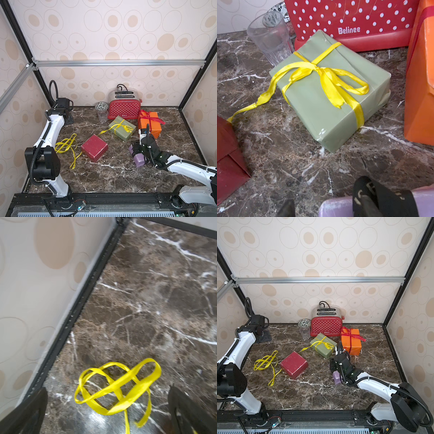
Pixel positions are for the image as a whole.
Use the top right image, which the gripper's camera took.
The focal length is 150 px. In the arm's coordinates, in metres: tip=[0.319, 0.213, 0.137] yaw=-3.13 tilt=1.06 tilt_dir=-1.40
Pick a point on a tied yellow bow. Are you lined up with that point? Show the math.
Tied yellow bow: pixel (327, 78)
Where the gripper would land if lowered vertically: (341, 211)
Offset right in the picture ≈ -0.013 m
Offset up in the picture ≈ 0.154 m
Picture right, in the arm's axes = (cos(yaw), sin(yaw)) = (cos(-3.13), sin(-3.13)) = (-1.000, -0.012)
Picture up, in the arm's axes = (-sin(yaw), cos(yaw)) = (0.012, -1.000)
Move = offset right × picture right + offset up × picture up = -0.013 × (-1.000, -0.012) + 0.154 × (0.012, -1.000) = (0.015, -0.154) m
Goal = tip + move = (0.319, 0.213) + (0.015, -0.154) = (0.334, 0.059) m
Length of the move = √(0.015² + (-0.154)²) = 0.155 m
Lined up (within 0.02 m)? 0.155 ≥ 0.02, so no
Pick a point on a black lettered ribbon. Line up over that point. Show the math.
Black lettered ribbon: pixel (400, 210)
Where the gripper would land if lowered vertically: (341, 211)
Offset right in the picture ≈ 0.047 m
Offset up in the picture ≈ 0.000 m
Picture right, in the arm's axes = (cos(yaw), sin(yaw)) = (cos(-3.13), sin(-3.13)) = (-1.000, -0.012)
Picture up, in the arm's axes = (-sin(yaw), cos(yaw)) = (0.012, -1.000)
Move = offset right × picture right + offset up × picture up = 0.047 × (-1.000, -0.012) + 0.000 × (0.012, -1.000) = (-0.047, -0.001) m
Goal = tip + move = (0.319, 0.213) + (-0.047, -0.001) = (0.272, 0.212) m
Length of the move = √((-0.047)² + (-0.001)²) = 0.047 m
Lined up before the move (within 0.02 m)? 0.047 ≥ 0.02, so no
